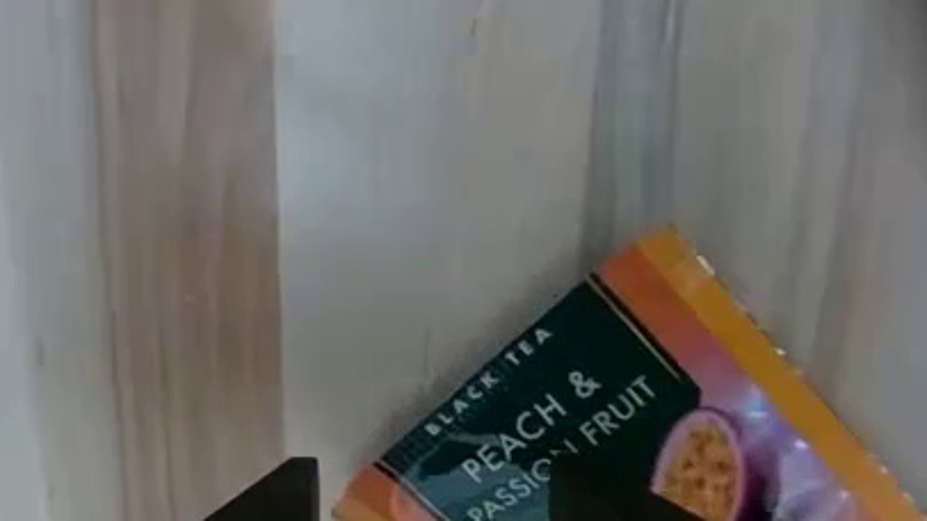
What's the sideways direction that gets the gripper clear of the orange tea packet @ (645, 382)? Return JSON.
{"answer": "left"}
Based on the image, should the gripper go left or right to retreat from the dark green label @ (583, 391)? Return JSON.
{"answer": "left"}
